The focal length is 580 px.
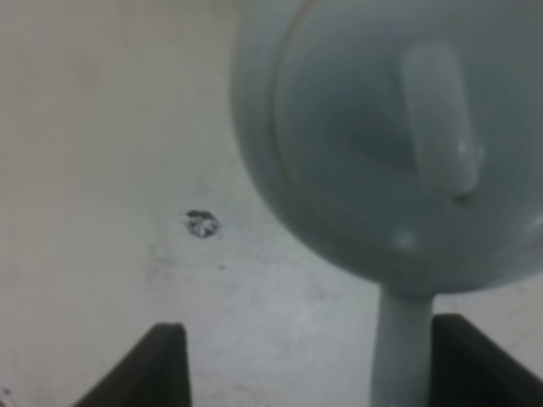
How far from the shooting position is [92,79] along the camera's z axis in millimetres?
169

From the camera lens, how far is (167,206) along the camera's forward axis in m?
0.174

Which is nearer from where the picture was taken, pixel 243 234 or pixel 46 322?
pixel 243 234

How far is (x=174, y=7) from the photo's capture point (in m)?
0.158

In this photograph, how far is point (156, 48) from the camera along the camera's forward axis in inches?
6.38

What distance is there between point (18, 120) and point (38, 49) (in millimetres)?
23

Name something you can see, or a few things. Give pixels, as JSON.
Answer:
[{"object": "loop handle", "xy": [402, 360]}]

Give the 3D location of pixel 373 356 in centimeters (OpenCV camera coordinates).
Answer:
(3.0, 4.4, 17.0)

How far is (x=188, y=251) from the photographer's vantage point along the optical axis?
177mm

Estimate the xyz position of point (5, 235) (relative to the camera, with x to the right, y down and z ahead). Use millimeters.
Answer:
(-85, 10, 191)

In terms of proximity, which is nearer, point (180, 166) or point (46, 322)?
point (180, 166)

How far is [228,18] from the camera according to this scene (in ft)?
0.511

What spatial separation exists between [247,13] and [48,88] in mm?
65

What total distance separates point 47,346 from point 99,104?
0.280 feet

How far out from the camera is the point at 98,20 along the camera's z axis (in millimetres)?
164

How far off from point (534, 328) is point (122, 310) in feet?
0.403

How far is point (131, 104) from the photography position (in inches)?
6.62
